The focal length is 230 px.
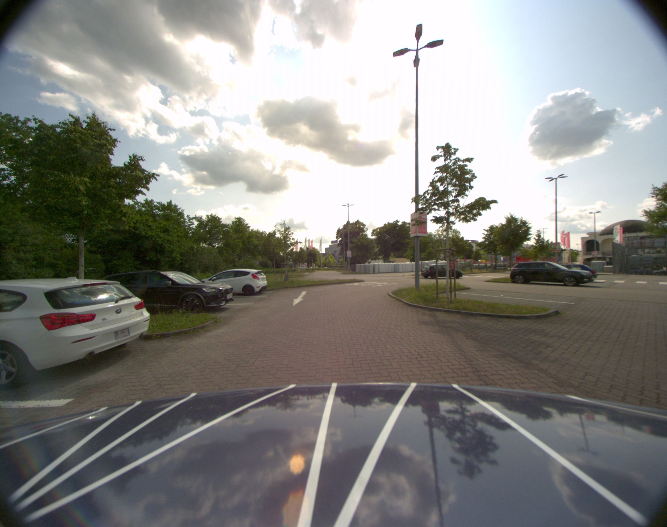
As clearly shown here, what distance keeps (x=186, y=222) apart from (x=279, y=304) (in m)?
30.4

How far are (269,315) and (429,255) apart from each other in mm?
57349

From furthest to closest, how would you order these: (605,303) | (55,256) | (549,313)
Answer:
(55,256) > (605,303) > (549,313)

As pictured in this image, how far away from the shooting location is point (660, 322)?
21.1ft

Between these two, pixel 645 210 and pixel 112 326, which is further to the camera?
pixel 645 210

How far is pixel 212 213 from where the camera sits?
4724 cm

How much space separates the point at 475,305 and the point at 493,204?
139 inches

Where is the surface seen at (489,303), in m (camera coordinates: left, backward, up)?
(-6.32, -9.56, -1.51)

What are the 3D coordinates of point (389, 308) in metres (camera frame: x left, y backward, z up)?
(-2.06, -8.75, -1.57)

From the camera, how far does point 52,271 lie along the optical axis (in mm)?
11559

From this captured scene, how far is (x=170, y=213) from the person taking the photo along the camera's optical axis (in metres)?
30.0

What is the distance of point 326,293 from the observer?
44.8 ft

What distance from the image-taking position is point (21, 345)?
306cm

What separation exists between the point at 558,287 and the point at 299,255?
4875cm

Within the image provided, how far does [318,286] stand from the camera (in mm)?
17346

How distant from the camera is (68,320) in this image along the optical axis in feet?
10.9

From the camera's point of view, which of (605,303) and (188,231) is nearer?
(605,303)

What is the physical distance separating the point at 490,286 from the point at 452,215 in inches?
394

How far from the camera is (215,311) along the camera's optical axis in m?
7.87

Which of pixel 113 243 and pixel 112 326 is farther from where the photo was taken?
pixel 113 243

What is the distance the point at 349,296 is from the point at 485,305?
592 centimetres

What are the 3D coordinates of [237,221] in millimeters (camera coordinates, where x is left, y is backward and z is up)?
(24696, -59285, 11203)

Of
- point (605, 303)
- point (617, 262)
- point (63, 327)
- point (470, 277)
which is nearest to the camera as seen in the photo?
point (63, 327)
